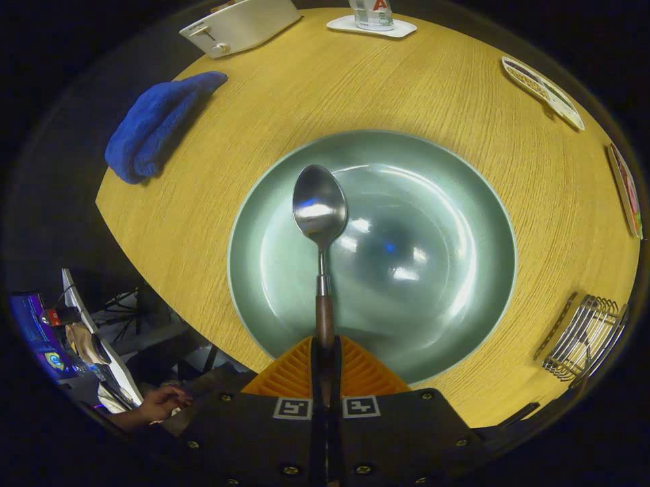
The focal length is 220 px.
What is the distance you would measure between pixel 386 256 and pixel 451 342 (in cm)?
9.3

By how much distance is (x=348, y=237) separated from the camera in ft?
0.530

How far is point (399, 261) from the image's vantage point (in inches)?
6.07

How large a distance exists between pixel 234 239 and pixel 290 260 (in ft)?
0.153

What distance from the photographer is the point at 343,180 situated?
0.161m

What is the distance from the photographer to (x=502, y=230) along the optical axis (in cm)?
12.0

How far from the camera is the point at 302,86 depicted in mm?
184

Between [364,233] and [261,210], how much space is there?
0.078m

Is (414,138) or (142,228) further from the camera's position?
(142,228)

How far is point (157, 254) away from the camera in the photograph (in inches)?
8.72

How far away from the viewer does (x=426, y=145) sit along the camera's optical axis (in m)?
0.132

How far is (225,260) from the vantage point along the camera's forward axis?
0.194 m

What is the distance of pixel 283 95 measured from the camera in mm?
189

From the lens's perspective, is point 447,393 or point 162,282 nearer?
point 447,393

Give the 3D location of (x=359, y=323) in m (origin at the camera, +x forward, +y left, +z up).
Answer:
(0.158, -0.026, -0.070)

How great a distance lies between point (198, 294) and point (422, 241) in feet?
0.725

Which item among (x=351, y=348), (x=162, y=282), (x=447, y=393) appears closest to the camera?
(x=351, y=348)

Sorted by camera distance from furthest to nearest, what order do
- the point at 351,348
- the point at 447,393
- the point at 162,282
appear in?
1. the point at 162,282
2. the point at 447,393
3. the point at 351,348

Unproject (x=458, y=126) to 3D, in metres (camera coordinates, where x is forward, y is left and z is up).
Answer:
(0.150, -0.122, 0.127)

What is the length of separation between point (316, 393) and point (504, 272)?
0.148 m

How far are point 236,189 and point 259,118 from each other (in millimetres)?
95

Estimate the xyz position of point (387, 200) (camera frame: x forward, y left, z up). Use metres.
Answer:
(0.156, -0.046, 0.037)

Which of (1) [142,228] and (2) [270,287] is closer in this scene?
(2) [270,287]
